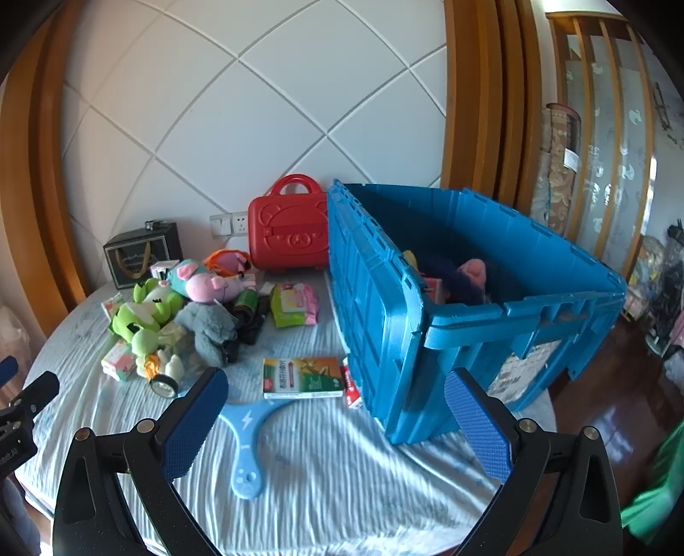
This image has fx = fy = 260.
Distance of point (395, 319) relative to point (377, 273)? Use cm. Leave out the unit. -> 5.2
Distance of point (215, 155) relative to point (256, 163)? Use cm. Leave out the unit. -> 13.8
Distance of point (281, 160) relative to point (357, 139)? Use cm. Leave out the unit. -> 26.0
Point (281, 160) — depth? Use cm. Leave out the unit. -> 75.8
